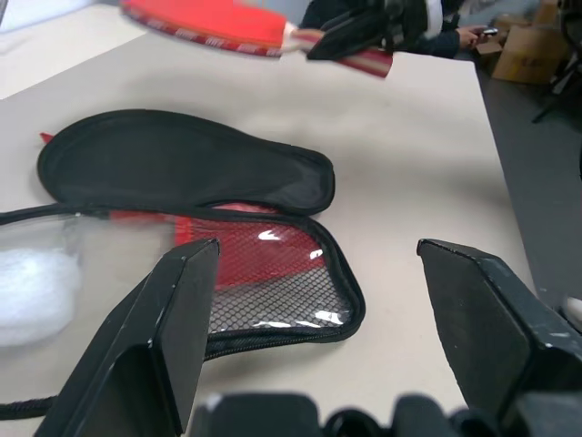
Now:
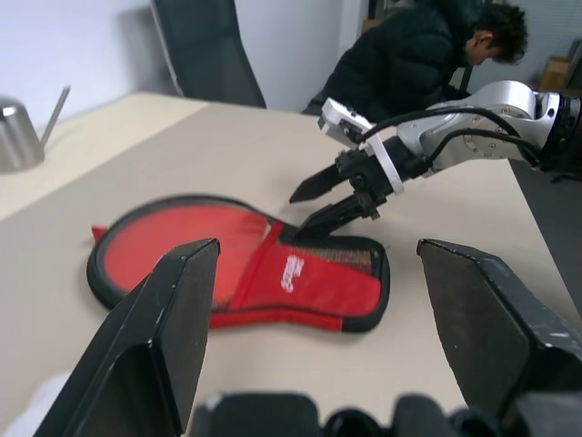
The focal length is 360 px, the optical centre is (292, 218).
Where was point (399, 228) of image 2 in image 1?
[361, 142]
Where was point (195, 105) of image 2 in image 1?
hidden
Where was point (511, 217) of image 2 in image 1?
[472, 135]
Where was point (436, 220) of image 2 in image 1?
[399, 136]
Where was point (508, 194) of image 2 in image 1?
[474, 114]
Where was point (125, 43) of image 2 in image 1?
out of view
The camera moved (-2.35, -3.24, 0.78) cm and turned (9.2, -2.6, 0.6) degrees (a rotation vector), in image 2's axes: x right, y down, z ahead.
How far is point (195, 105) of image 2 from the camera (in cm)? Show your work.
Same point in image 1: hidden, so can't triangulate
Estimated depth ~ 80.3 cm
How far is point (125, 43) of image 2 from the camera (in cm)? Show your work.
Same point in image 1: out of view, so can't triangulate
Estimated depth ~ 84.8 cm
